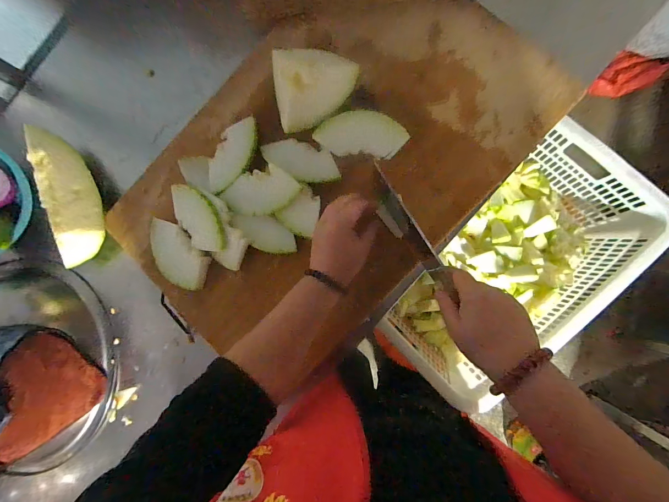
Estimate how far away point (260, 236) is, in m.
0.485
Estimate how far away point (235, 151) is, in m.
0.493
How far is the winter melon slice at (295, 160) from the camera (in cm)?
49.0
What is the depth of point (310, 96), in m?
0.433
